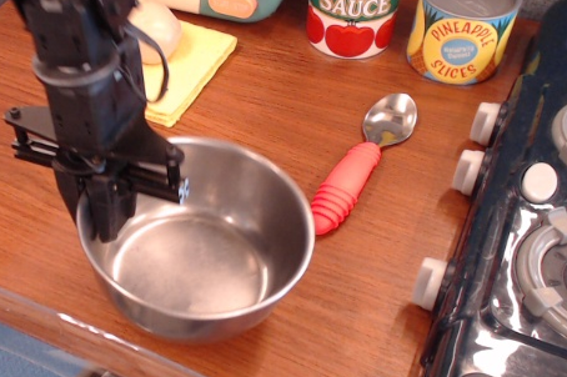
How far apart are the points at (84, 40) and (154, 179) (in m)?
0.08
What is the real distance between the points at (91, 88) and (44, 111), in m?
0.06
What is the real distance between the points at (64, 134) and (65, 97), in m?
0.02
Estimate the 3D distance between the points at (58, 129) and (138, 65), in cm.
5.0
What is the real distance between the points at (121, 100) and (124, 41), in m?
0.03
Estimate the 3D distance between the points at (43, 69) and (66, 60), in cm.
1.2
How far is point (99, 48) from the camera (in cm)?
33.9
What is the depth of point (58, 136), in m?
0.38
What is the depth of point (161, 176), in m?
0.38
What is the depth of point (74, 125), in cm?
36.5
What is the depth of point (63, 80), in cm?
33.6
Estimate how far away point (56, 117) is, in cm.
36.8
